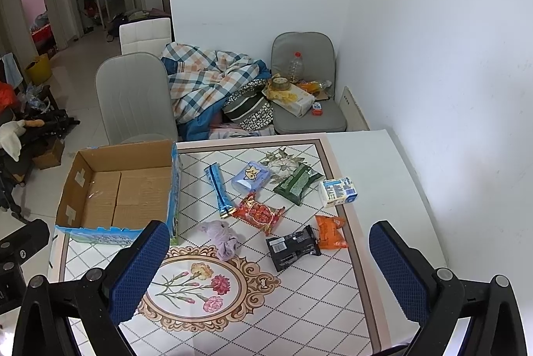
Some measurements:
Q: As seen in the frame, should the green pack at column 296, row 183 be carried up or down to reach the crumpled purple cloth at column 222, row 238?
A: down
Q: The blue tissue pack at column 250, row 181 wider than 5 centimetres? True or false?
A: True.
Q: which direction does the red snack pack at column 258, row 213 need to be dragged to reach the empty cardboard box at column 119, row 197, right or left?
A: left
Q: Moving the red snack pack at column 258, row 213 toward the small white-blue carton at column 338, row 192: is that a move to the left or to the right in this view?
A: right
Q: In this photo, with respect to the small white-blue carton at column 338, row 192, does the blue tissue pack at column 250, row 181 appear left or right?
A: left
Q: To get to the empty cardboard box at column 119, row 197, must the crumpled purple cloth at column 222, row 238 move right or left in the picture?
A: left
Q: From the viewpoint of the camera, is the orange pack at column 330, row 232 to the right or left of the long blue wrapper?
A: right
